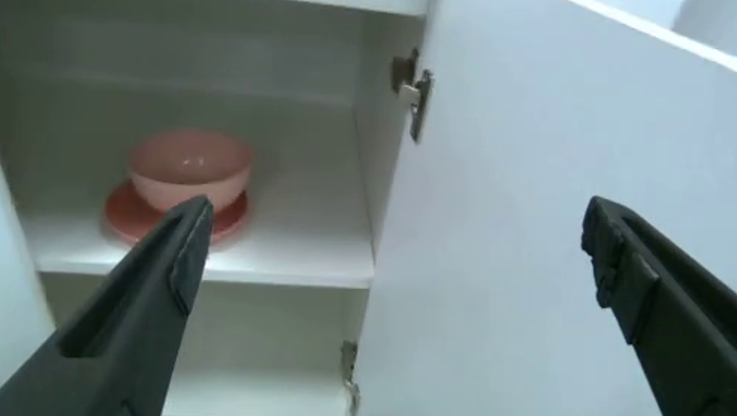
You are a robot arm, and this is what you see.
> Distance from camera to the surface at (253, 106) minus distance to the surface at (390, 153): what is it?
approx. 31.5 cm
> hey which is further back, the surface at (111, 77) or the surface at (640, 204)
the surface at (111, 77)
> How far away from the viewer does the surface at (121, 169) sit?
approx. 63.4 cm
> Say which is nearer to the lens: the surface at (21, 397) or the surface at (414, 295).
the surface at (21, 397)
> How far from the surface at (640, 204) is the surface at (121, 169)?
approx. 62.0 cm
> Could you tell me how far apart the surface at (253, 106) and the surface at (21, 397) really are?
approx. 77.9 cm
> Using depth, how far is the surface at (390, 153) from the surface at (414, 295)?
approx. 15.1 cm
